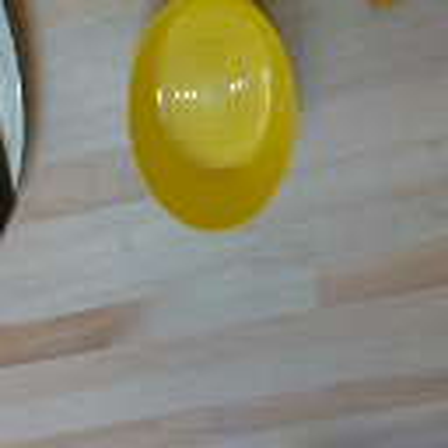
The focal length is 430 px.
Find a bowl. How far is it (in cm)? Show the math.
Pixel: (211, 106)
Opposite edges: (131, 115), (295, 115)
Apparent size = 295 - 131 = 164 px
Actual size ≈ 12.1 cm
Distance from the camera = focal length · actual size / apparent size = 430 · 12.1 / 164 = 31.7 cm
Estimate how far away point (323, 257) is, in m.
0.387
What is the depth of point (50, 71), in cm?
32.8
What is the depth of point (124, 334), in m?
0.420
